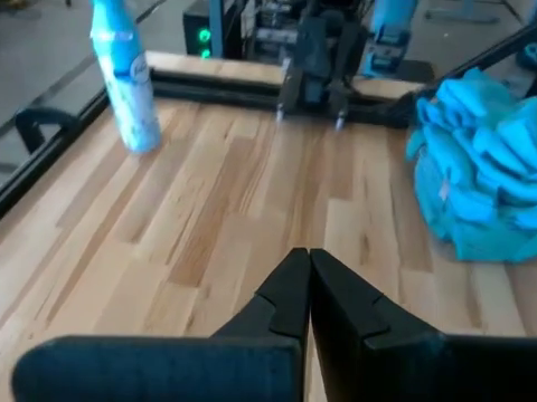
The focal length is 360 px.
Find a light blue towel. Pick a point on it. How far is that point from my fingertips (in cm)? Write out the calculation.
Where the fingertips would meet: pixel (312, 267), depth ~ 11.0 cm
Light blue towel: pixel (503, 194), depth ~ 39.2 cm
Forward = object depth - fingertip depth = 39.2 - 11.0 = 28.2 cm
Right of the fingertips ~ 23.6 cm
Down from the fingertips ~ -2.9 cm
Straight-line distance = sqrt(forward**2 + right**2 + down**2) = sqrt(28.2**2 + 23.6**2 + (-2.9)**2) = 36.9 cm
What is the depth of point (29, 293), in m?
0.386
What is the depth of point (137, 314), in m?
0.376
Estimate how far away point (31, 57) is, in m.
2.767
